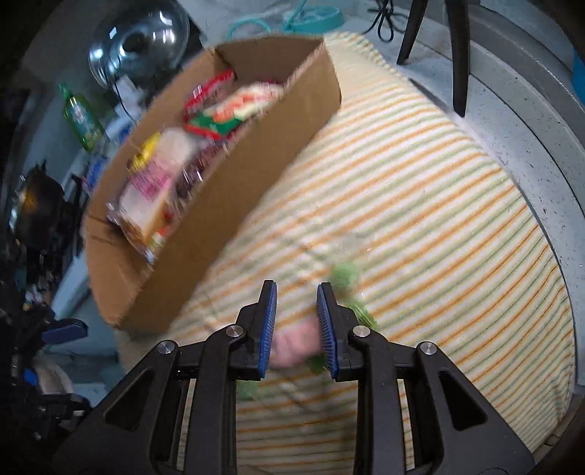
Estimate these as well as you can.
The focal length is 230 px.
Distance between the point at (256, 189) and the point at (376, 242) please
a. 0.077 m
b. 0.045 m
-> a
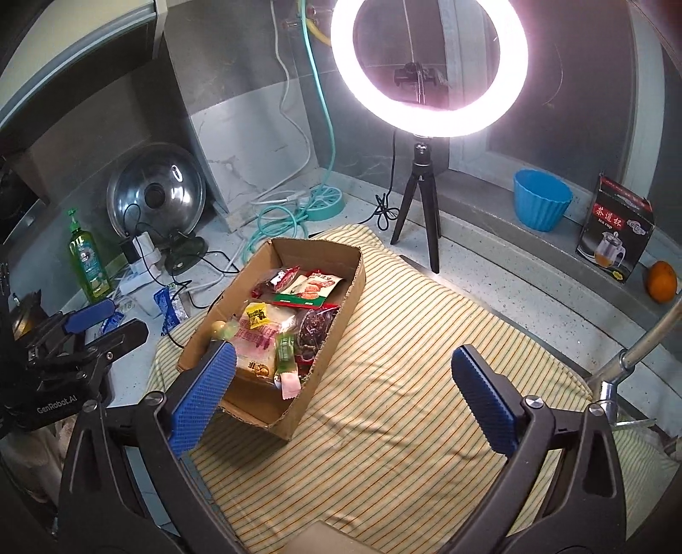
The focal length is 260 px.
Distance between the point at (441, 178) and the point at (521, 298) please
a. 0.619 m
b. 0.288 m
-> b
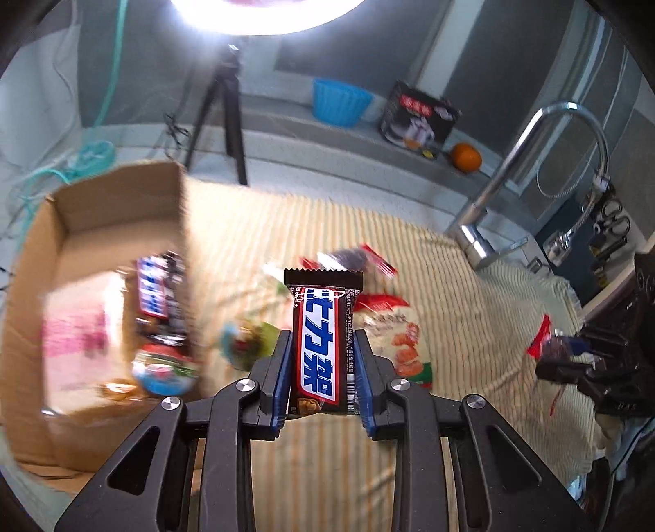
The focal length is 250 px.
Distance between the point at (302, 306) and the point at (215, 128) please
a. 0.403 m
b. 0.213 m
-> a
